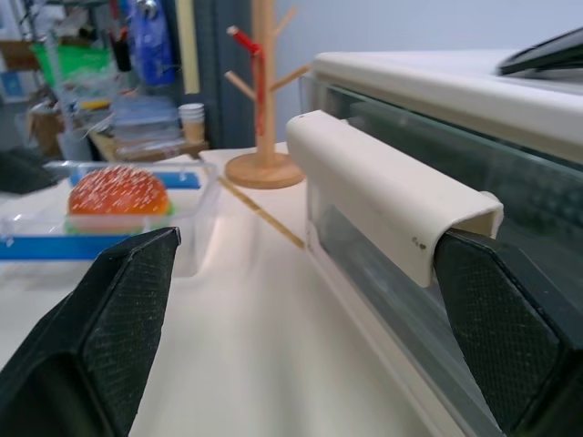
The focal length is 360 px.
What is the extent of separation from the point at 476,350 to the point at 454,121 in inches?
4.40

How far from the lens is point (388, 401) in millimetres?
224

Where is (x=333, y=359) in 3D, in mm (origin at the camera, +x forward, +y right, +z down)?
(254, 33, 100)

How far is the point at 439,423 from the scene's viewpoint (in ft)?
0.600

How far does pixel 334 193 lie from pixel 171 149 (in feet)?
3.329

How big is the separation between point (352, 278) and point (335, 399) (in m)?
0.092

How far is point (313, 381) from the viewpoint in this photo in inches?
9.38

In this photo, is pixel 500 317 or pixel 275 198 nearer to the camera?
pixel 500 317

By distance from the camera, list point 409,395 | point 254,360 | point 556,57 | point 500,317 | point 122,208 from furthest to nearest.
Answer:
point 122,208 > point 254,360 > point 409,395 > point 556,57 > point 500,317

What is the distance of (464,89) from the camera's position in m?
0.141

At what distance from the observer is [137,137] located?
44.03 inches

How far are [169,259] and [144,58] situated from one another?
3.951ft

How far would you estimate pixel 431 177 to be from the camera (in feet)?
0.390

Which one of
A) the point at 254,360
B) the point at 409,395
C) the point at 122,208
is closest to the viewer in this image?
the point at 409,395

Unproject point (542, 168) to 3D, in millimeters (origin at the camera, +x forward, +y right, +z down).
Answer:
(129, 92, -17)

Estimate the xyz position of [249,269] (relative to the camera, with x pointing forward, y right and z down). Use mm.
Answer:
(352, -37, 50)

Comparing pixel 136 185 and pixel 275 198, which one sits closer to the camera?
pixel 136 185

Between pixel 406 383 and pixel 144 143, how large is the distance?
3.572ft

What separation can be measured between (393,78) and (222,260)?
24.6cm

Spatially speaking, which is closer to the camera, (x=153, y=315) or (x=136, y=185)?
(x=153, y=315)

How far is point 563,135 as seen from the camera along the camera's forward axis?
0.362ft

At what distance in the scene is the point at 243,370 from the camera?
0.809 ft

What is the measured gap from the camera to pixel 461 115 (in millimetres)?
148
